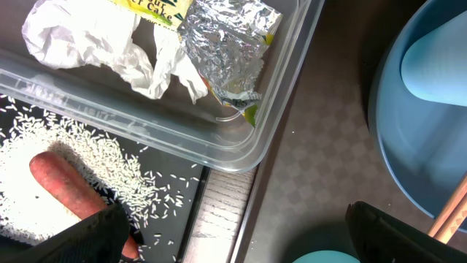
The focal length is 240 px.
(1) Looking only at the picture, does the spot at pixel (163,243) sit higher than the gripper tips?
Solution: no
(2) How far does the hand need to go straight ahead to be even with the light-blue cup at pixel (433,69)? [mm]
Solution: 97
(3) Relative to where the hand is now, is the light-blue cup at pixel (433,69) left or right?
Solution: right
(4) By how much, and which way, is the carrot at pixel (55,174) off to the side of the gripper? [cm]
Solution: left: 16.3
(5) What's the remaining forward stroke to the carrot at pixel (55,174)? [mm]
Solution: 103
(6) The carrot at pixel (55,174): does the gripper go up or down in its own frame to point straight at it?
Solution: down
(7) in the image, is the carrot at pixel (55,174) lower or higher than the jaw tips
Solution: higher
